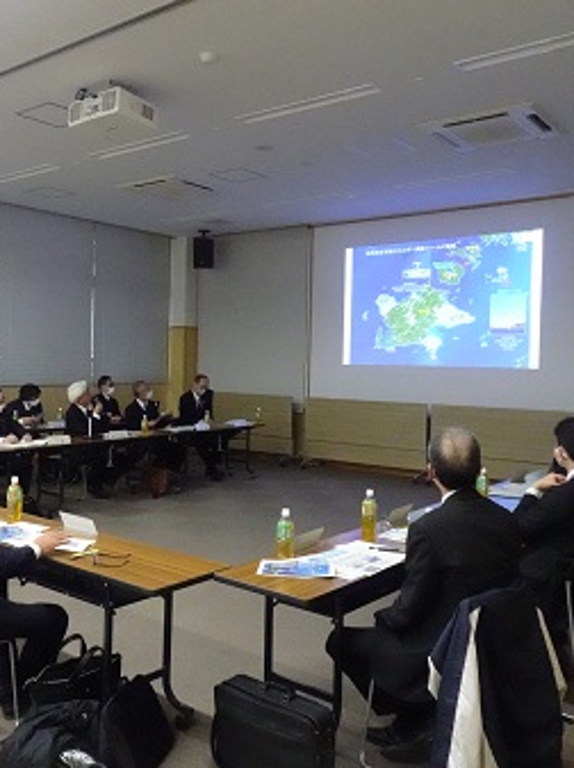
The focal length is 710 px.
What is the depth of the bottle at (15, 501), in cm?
364.1
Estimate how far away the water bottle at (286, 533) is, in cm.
301.5
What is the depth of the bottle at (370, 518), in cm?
327.3
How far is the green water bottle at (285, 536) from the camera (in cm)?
301.5
